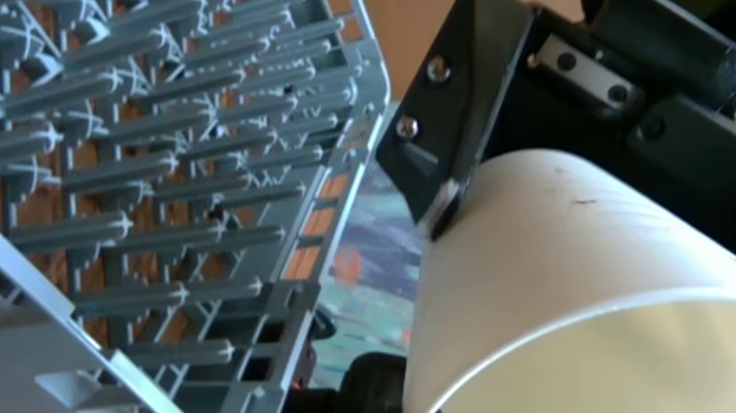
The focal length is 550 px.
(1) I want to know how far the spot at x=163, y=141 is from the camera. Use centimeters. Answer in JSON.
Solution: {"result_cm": 40.6}
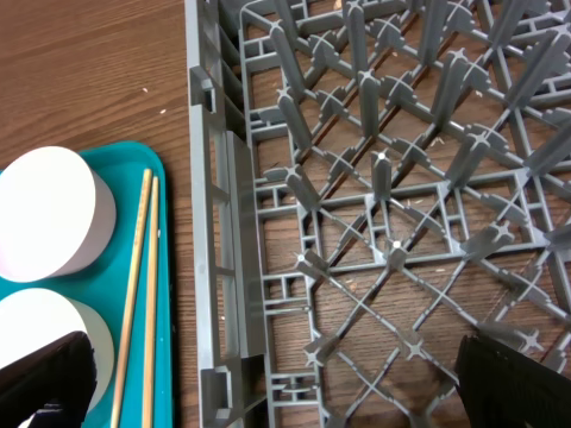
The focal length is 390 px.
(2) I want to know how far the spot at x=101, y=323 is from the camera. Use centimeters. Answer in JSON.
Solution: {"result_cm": 32.0}
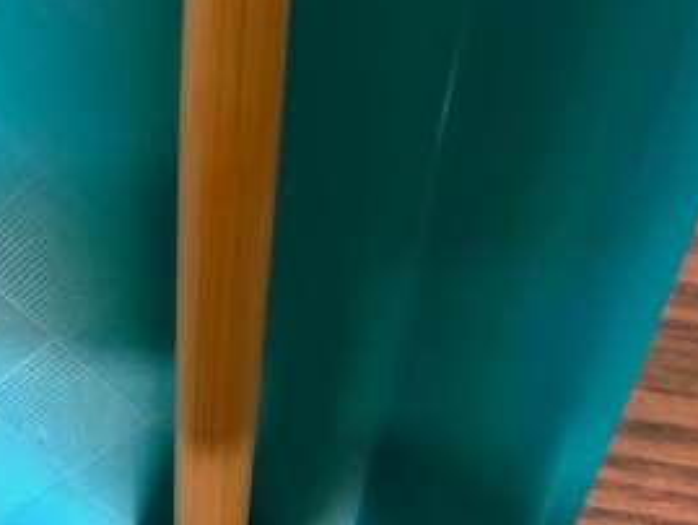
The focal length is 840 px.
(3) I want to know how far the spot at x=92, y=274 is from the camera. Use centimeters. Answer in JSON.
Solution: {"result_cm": 7.3}
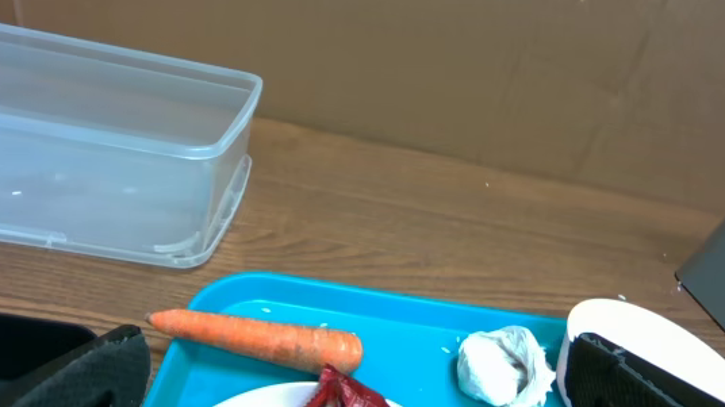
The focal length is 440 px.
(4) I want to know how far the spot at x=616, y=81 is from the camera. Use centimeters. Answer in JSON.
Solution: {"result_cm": 56.8}
